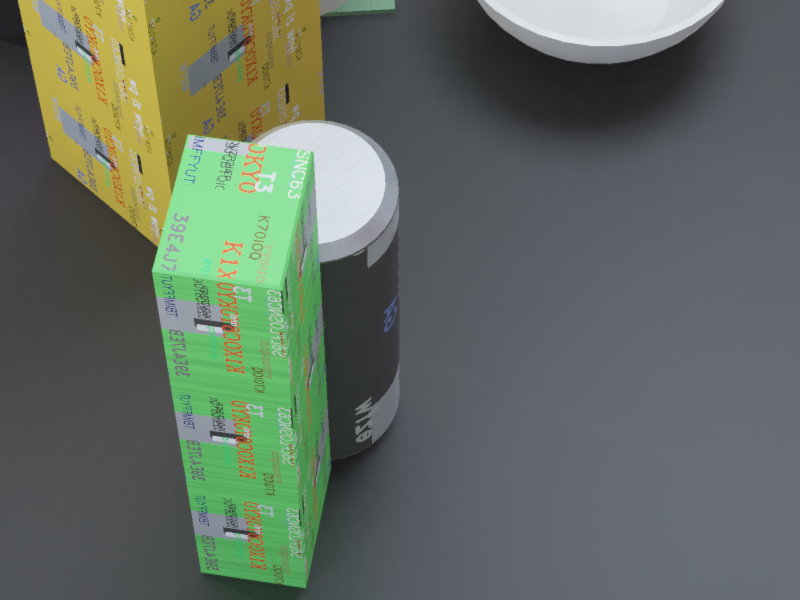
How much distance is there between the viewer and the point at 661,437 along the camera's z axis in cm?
85.4

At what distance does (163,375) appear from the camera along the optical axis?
86.7 cm

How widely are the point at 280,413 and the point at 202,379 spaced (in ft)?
0.086

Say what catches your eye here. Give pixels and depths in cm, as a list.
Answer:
- box (247, 354): 69.5 cm

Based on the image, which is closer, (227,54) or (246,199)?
(246,199)

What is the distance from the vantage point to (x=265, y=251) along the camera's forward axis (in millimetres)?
668

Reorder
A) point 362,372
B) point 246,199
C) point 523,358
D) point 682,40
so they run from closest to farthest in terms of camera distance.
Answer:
point 246,199, point 362,372, point 523,358, point 682,40

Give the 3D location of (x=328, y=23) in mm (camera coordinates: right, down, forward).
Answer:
(-28, -107, 950)

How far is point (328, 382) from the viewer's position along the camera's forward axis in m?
0.799

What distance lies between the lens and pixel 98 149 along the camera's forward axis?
2.867 feet

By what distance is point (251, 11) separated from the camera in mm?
815

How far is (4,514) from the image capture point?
2.750 ft

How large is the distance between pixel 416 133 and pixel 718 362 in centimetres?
14.6

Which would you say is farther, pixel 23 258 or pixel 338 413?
pixel 23 258

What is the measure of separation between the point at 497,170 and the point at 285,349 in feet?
0.795

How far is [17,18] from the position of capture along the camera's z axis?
935mm

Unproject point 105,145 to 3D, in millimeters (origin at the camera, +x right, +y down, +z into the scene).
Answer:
(-104, -55, 866)

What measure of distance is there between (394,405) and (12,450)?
134 millimetres
